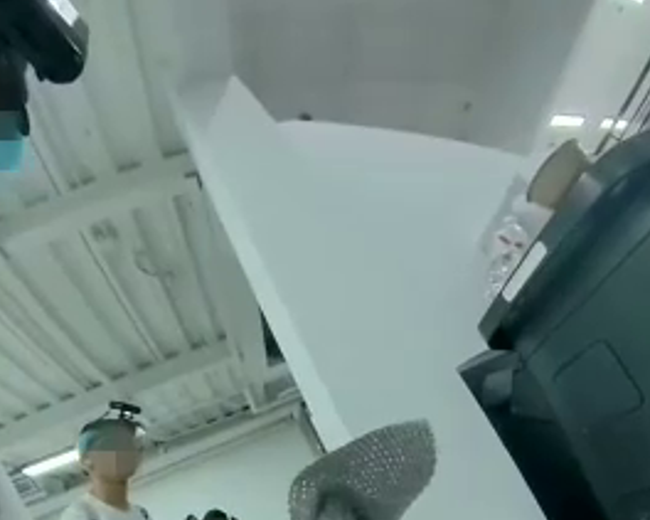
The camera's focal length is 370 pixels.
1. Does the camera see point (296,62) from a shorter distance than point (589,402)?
no
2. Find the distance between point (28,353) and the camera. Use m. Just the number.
2.01
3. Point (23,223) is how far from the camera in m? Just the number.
1.50
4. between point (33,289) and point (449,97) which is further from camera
point (449,97)
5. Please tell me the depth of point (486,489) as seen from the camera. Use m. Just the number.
0.48
